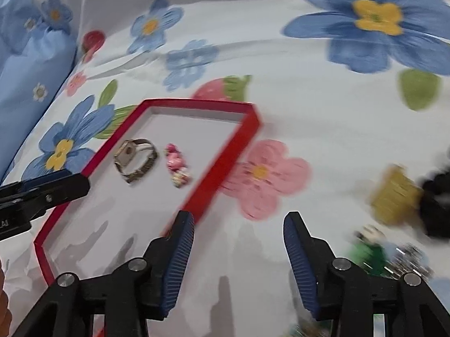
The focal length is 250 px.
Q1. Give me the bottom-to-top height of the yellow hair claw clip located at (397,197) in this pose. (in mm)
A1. about 33 millimetres

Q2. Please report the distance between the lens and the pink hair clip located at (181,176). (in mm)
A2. about 251 millimetres

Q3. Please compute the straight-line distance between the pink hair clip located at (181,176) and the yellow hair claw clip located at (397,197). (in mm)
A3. about 197 millimetres

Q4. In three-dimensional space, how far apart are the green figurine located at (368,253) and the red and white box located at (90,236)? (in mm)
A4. about 288 millimetres

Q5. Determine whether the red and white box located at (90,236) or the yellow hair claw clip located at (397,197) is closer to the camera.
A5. the yellow hair claw clip

